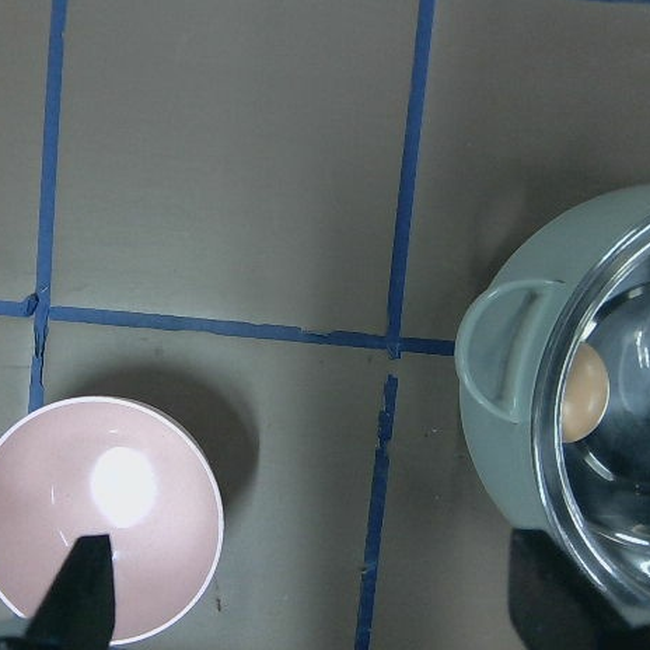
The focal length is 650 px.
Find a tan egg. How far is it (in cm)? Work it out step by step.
Location: (586, 390)
Opposite edges: (580, 438), (592, 349)
Size in pixels = sqrt((592 - 580)^2 + (438 - 349)^2) = 90 px
True size: about 5.1 cm
Depth = focal length * true size / size in pixels = 650 * 5.1 / 90 = 36.8 cm
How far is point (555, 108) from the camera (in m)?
0.424
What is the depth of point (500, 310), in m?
0.343
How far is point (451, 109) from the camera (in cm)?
42.6
